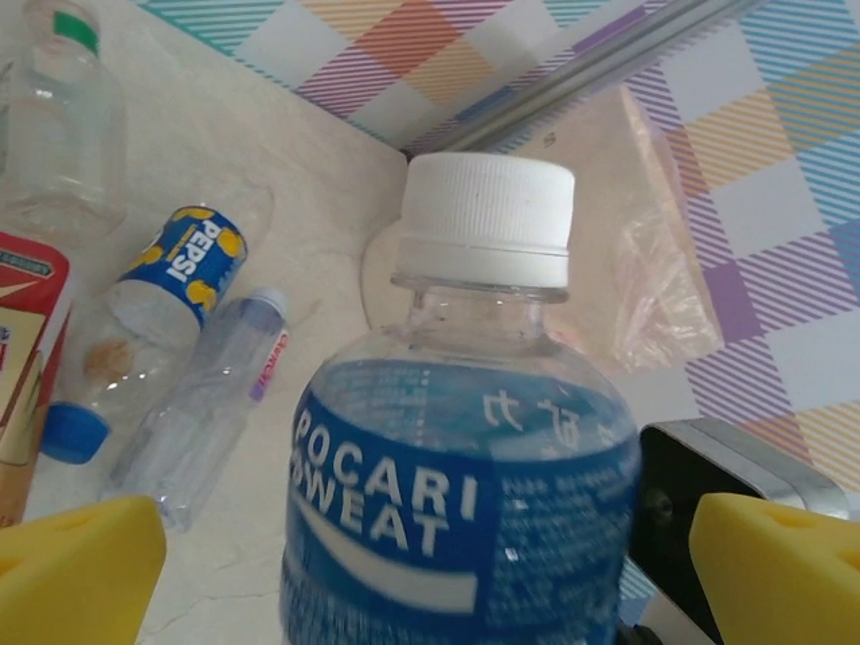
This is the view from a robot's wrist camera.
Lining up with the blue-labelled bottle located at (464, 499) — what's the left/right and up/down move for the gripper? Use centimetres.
right 0.6 cm / up 1.0 cm

